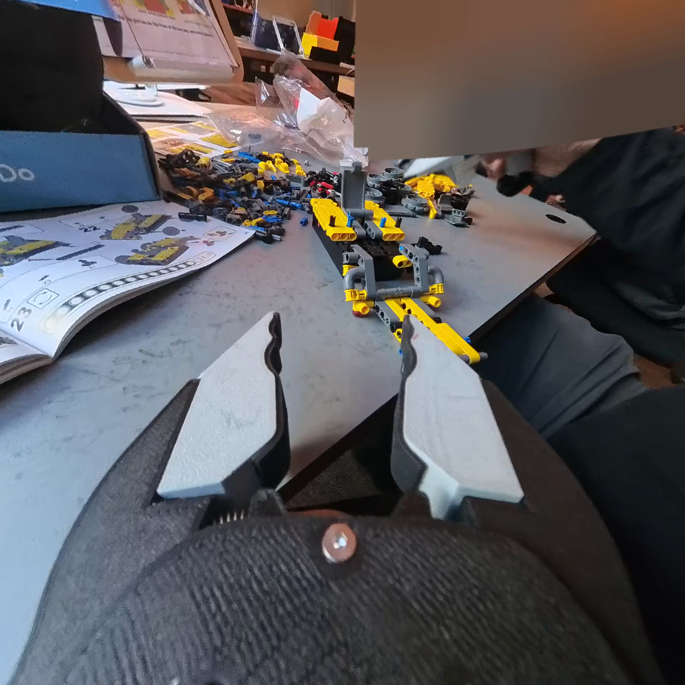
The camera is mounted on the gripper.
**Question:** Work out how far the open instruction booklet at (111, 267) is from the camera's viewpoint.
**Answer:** ~189 millimeters

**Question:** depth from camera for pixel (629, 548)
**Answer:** ~144 millimeters

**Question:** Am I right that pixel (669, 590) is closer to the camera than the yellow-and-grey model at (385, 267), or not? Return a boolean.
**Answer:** True

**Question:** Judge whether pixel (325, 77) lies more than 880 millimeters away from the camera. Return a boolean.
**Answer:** True

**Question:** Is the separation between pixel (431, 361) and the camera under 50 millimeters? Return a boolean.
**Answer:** False

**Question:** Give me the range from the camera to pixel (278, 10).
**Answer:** ~1547 millimeters

